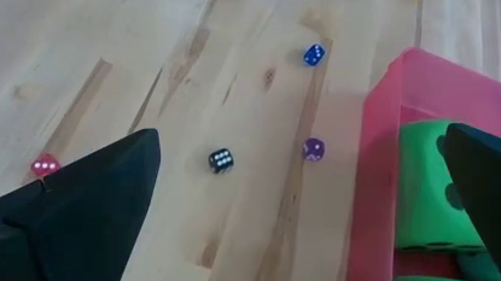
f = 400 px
Input: Before grasping the black die at (x=221, y=158), what lateral and vertical alignment move is needed?
Output: left: 0.048 meters; down: 0.091 meters
Input: Before grasping the red die at (x=41, y=162), what lateral and vertical alignment move is needed?
Output: left: 0.157 meters; down: 0.077 meters
Input: which way to nudge the arm for the pink tray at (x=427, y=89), left or right
Output: right
Input: By how much should the gripper move forward to bring its tips level with the purple die at (x=313, y=145)?
Output: 0.177 meters
